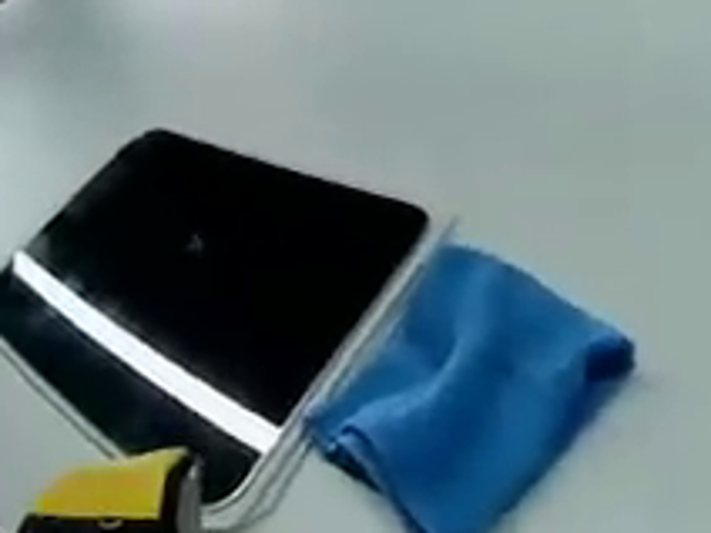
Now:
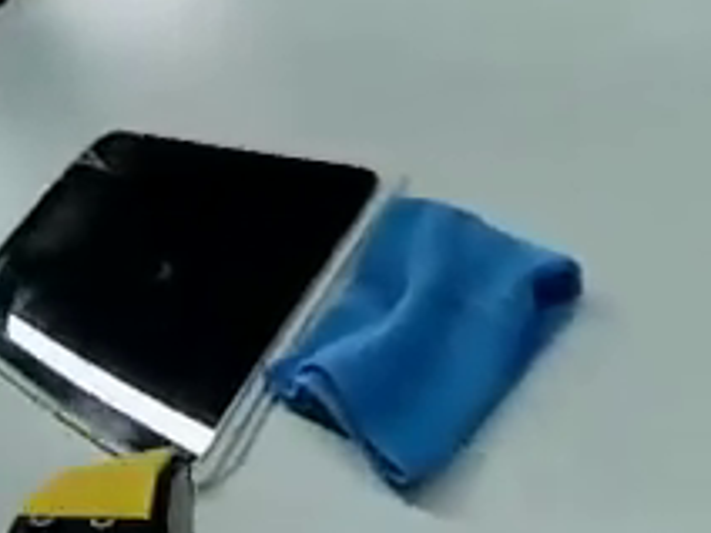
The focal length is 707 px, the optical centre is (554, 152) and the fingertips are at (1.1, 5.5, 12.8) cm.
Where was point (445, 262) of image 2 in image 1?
[496, 324]
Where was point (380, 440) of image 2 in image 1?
[418, 510]
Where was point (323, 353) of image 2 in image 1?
[365, 413]
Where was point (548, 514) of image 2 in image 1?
out of view
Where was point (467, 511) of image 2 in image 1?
out of view
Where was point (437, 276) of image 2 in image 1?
[487, 338]
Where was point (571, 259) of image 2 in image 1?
[626, 337]
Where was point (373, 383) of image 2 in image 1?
[415, 449]
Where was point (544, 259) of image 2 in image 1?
[600, 335]
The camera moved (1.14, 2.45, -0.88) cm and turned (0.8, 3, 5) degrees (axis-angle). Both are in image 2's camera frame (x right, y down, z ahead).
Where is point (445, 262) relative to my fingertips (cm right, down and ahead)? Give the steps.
Match in image 1: (496, 324)
Lens distortion: small
Without the rotation = (496, 324) rotated by (-0.8, -3, -5) degrees = (474, 341)
Parallax in y = 341 - 262 = 79 px
Pixels from centre = 341 - 152 = 189 px
Depth = (focal length * move down - pixels from centre * move ahead) / parallax = (707 * 2.45 - 189 * (-0.88)) / 79 = (1732.15 - (-166.32)) / 79 = 1898.47 / 79 = 24.0 cm
Right of the camera = (x - centre x) * depth / focal length = (445 - 554) * 24.0 / 707 = -3.7 cm
Down from the camera = (y - centre y) * depth / focal length = (262 - 152) * 24.0 / 707 = 3.7 cm
From the fingertips = (right, down, depth) - fingertips = (-3.7, 3.7, 24.0) - (1.1, 5.5, 12.8) = (-4.8, -1.8, 11.2) cm
Is that point where the fingertips would close? no
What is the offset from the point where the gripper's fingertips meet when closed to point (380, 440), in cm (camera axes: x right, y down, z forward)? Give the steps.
Match in image 1: (418, 510)
Lens distortion: too large to triangulate
Depth ~ 19.1 cm
Right of the camera ~ -5.1 cm
Down from the camera ~ 8.5 cm
From the fingertips = (right, down, depth) - fingertips = (-5.1, 8.5, 19.1) - (1.1, 5.5, 12.8) = (-6.2, 3.0, 6.3) cm
Is that point where the fingertips would close? no
